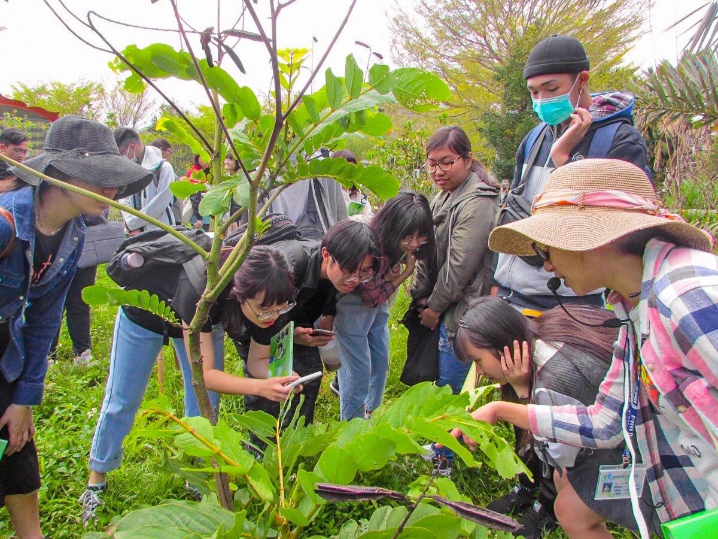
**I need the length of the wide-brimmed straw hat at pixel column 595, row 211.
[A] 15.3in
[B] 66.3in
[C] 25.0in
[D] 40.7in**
[A] 15.3in

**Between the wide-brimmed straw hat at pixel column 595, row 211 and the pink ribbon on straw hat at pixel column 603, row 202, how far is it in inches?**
0.9in

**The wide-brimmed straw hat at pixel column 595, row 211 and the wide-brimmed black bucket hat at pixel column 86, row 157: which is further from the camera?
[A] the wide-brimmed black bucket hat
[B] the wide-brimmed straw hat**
[A] the wide-brimmed black bucket hat

